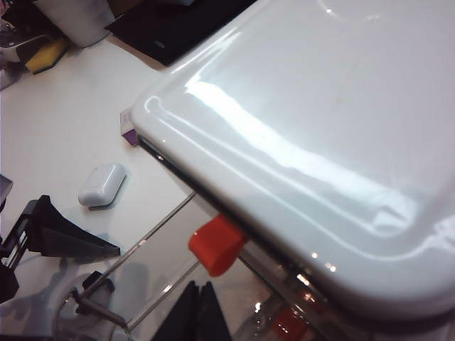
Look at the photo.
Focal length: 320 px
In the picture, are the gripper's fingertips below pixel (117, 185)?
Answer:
yes
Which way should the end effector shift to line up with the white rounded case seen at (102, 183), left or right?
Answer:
left
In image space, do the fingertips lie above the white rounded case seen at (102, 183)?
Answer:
no
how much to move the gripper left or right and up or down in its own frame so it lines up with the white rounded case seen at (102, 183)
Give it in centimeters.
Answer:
14.0 to the left, 12.0 down
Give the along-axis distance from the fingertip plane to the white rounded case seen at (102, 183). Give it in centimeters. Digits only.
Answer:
23.4
